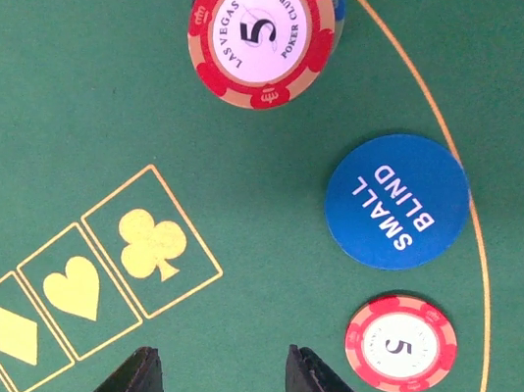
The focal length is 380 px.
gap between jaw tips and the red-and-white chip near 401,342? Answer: 8.6 centimetres from the fingertips.
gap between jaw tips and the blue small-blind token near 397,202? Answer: 8.7 centimetres from the fingertips.
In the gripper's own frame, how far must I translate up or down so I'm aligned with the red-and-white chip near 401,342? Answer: The gripper's vertical error to the red-and-white chip near 401,342, expressed in its own frame, is 2.8 centimetres down.
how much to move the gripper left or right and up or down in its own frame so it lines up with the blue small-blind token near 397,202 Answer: It's 6.2 centimetres to the right and 2.4 centimetres up in the gripper's frame.
